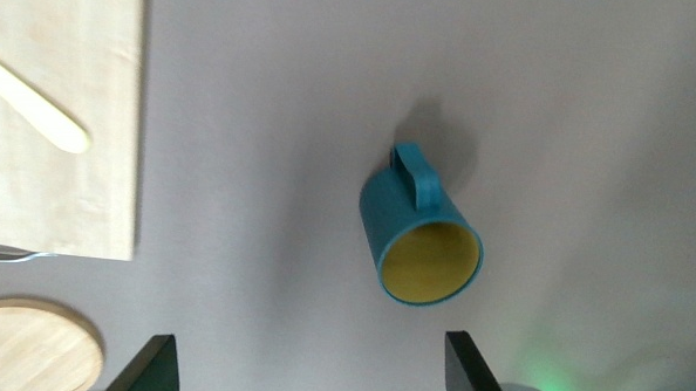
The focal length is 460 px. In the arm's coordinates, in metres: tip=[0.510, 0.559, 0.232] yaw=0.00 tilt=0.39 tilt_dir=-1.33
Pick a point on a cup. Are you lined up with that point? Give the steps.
Cup: at (431, 273)
Going straight down, the gripper lands at: (297, 112)
Gap right in the image ≈ 0.098 m
Gap up in the image ≈ -0.113 m
Image right, in the arm's axes = (cos(yaw), sin(yaw)) = (cos(0.00), sin(0.00)) = (1.000, 0.000)
Image up, in the arm's axes = (-sin(yaw), cos(yaw)) = (0.000, 1.000)
Move = gap right × image right + gap up × image up = 0.098 × (1.000, 0.000) + (-0.113) × (0.000, 1.000) = (0.098, -0.113) m
Goal = tip + move = (0.510, 0.559) + (0.098, -0.113) = (0.608, 0.446) m
Distance to move = √(0.098² + (-0.113)²) = 0.150 m
Lined up (within 0.02 m)? 0.150 ≥ 0.02, so no
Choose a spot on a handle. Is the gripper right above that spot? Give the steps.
Handle: at (418, 177)
Going straight down, the gripper lands at: (297, 112)
Gap right in the image ≈ 0.082 m
Gap up in the image ≈ -0.025 m
Image right, in the arm's axes = (cos(yaw), sin(yaw)) = (cos(0.00), sin(0.00)) = (1.000, 0.000)
Image up, in the arm's axes = (-sin(yaw), cos(yaw)) = (0.000, 1.000)
Move = gap right × image right + gap up × image up = 0.082 × (1.000, 0.000) + (-0.025) × (0.000, 1.000) = (0.082, -0.025) m
Goal = tip + move = (0.510, 0.559) + (0.082, -0.025) = (0.592, 0.534) m
Distance to move = √(0.082² + (-0.025)²) = 0.086 m
Lined up (within 0.02 m)? 0.086 ≥ 0.02, so no
